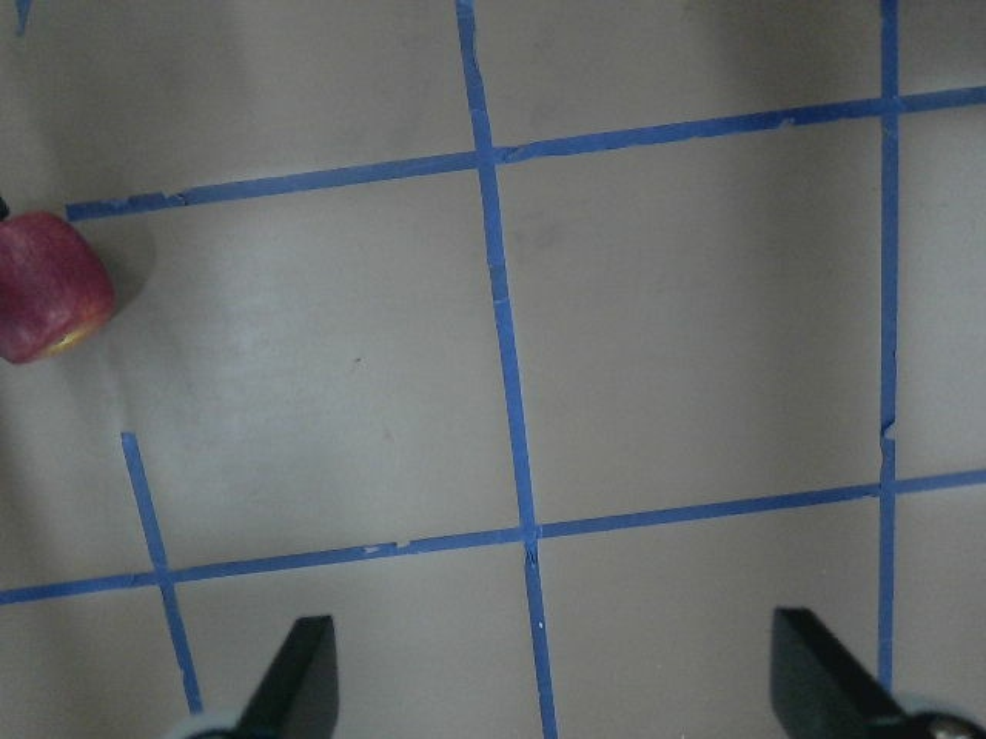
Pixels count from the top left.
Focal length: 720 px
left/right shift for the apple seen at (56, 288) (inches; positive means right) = -9.5
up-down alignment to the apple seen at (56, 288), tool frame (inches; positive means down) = -3.0
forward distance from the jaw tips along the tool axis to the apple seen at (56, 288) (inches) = 8.7
